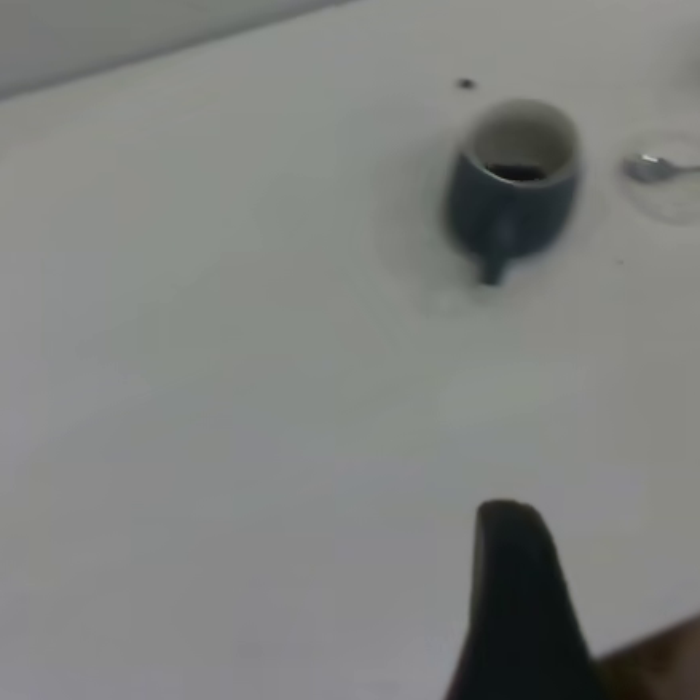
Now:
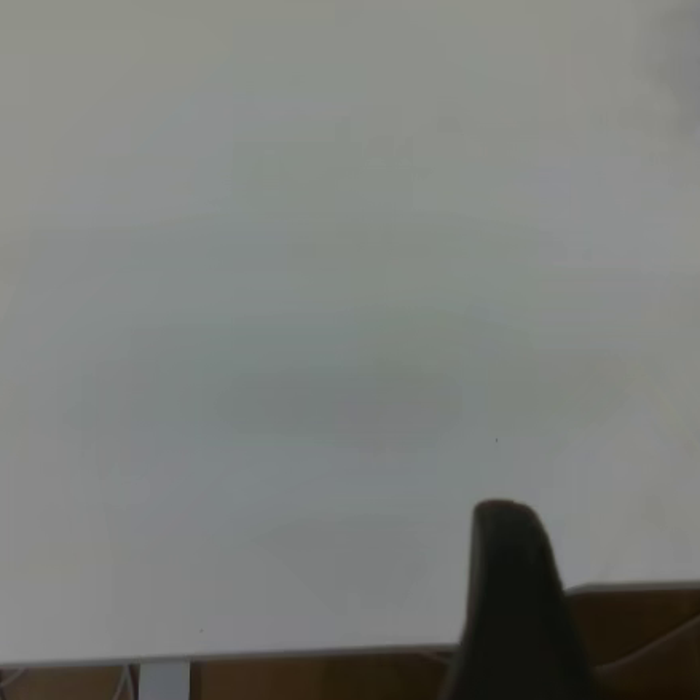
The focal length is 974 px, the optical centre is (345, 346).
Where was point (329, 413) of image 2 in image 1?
[219, 647]
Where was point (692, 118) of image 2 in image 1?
[430, 295]
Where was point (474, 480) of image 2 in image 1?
[355, 662]
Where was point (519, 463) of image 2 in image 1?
[385, 634]
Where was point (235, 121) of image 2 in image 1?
[60, 411]
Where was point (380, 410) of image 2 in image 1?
[261, 629]
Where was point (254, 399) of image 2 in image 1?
[152, 657]
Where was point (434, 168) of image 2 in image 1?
[241, 399]
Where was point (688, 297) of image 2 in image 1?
[471, 446]
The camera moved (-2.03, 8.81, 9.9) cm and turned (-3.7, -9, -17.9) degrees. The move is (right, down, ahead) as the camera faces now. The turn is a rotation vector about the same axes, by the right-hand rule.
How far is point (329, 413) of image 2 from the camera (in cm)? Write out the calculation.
Match in image 1: (219, 647)
Lens distortion: small
Corrected for the turn = (219, 647) rotated by (3.7, 9, 17.9) degrees = (297, 548)
Shift in y = 548 - 413 = 135 px
Pixels from centre = 548 - 346 = 202 px
Depth = (focal length × move down - pixels from centre × move ahead) / shift = (974 × 8.81 - 202 × 9.9) / 135 = (8580.94 - 1999.8) / 135 = 6581.14 / 135 = 48.7 cm
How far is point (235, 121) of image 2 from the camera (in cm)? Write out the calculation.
Match in image 1: (60, 411)
Lens distortion: small
Corrected for the turn = (60, 411) rotated by (3.7, 9, 17.9) degrees = (221, 283)
Shift in y = 283 - 121 = 162 px
Pixels from centre = 283 - 346 = -63 px
Depth = (focal length × move down - pixels from centre × move ahead) / shift = (974 × 8.81 - (-63) × 9.9) / 162 = (8580.94 - (-623.7)) / 162 = 9204.64 / 162 = 56.8 cm
